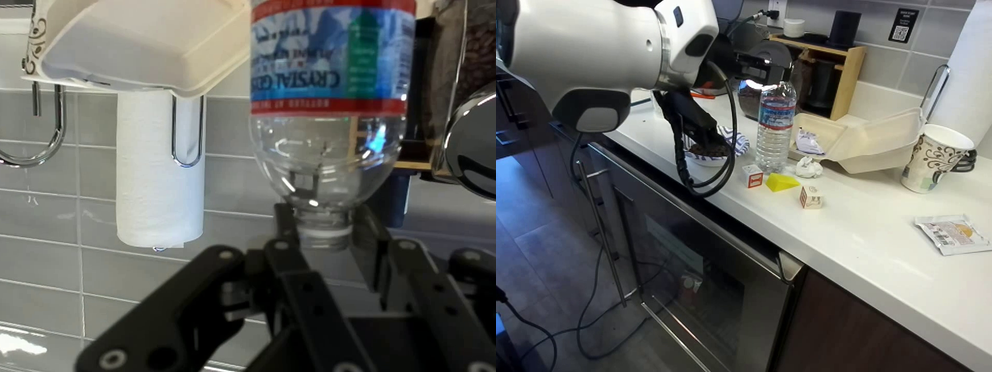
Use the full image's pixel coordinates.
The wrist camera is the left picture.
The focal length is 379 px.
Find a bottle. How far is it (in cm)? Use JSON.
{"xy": [331, 67], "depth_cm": 12.8}
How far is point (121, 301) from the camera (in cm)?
76.7
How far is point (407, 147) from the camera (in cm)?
47.9
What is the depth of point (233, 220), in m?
0.678
